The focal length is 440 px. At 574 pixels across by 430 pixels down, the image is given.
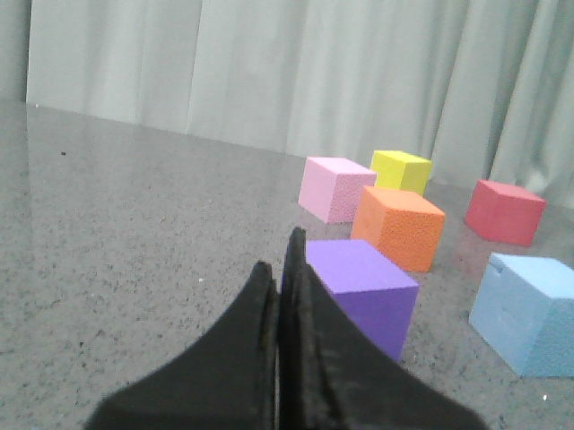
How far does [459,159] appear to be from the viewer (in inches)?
30.47

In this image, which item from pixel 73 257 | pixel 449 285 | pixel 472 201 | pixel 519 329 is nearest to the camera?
pixel 519 329

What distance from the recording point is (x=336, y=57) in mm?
736

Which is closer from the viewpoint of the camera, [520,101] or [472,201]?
[472,201]

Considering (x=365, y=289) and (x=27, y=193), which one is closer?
(x=365, y=289)

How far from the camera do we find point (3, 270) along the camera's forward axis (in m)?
0.29

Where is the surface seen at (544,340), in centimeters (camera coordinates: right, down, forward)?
(16.3, 9.2, 28.1)

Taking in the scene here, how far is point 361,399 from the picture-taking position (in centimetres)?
6.1

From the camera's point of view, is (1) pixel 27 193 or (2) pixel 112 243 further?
(1) pixel 27 193

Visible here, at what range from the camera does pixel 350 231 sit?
18.89 inches

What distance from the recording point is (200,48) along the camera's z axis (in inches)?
29.25

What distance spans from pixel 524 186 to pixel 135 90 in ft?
2.34

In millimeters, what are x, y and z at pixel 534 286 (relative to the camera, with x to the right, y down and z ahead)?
(159, 59, 286)

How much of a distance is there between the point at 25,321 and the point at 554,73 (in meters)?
0.81

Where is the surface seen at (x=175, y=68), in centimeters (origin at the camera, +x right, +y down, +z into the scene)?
(-19.2, -21.7, 75.6)

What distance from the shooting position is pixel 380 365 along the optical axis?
73 mm

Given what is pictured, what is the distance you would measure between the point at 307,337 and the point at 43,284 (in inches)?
10.45

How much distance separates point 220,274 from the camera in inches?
13.44

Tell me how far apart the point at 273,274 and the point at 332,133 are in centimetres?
46.2

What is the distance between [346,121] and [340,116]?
0.048 ft

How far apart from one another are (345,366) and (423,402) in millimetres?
13

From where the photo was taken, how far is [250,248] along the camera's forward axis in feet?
1.29

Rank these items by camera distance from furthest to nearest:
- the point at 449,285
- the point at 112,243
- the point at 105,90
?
the point at 105,90 > the point at 449,285 > the point at 112,243
